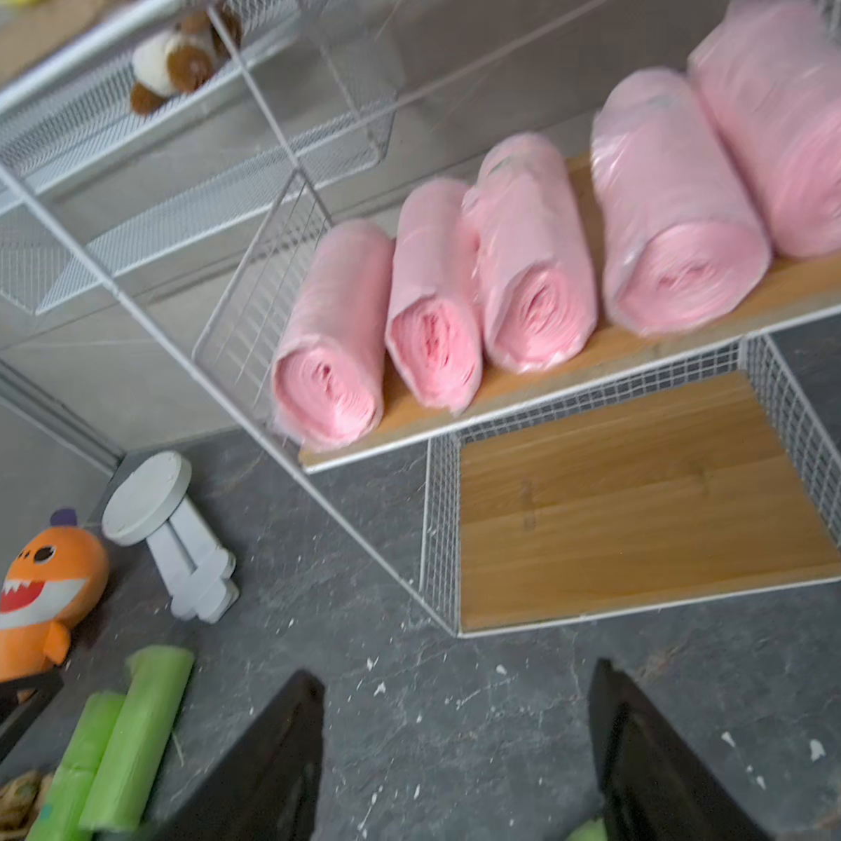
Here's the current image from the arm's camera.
In the camera's frame, what displacement brings the end pink roll seen at (332, 352) to where the light green soft plastic roll seen at (159, 664) is? Give left/right, up/down and forward/back.
Answer: 245 mm left / 256 mm down / 258 mm forward
Is the wooden board seen at (640, 503) too wide for gripper fingers that max out at 400 mm?
Answer: no
Tell me whether the end pink roll seen at (332, 352) has to head closer to the camera or farther from the camera to reach the wooden board seen at (640, 503).
Answer: farther
For a robot that picked up the light green soft plastic roll seen at (159, 664), which way would it carry it to reach the wooden board seen at (640, 503), left or right in the frame?
Answer: right
